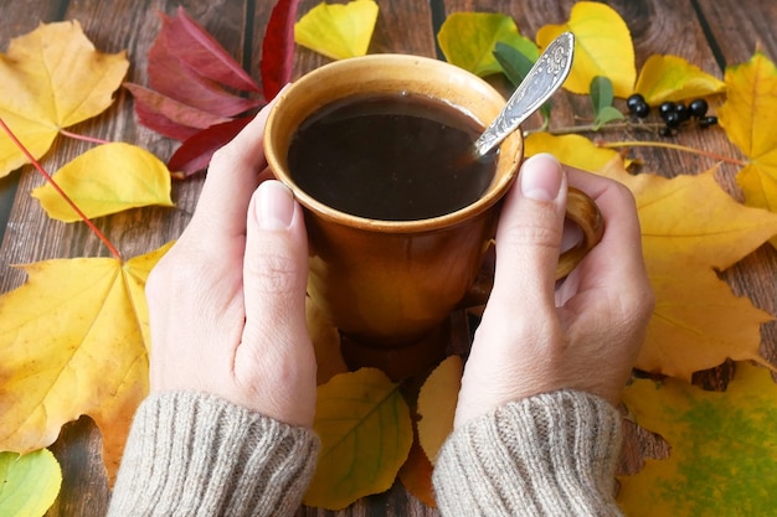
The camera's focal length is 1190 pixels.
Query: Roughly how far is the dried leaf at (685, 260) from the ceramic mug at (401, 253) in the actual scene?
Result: 0.151 m.
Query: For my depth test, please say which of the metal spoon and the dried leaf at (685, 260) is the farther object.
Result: The dried leaf.
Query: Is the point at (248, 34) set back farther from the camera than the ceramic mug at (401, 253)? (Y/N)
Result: Y.
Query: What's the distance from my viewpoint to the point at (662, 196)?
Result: 0.483 m.
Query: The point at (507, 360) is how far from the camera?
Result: 0.373 m.
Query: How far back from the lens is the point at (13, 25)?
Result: 0.551 m.
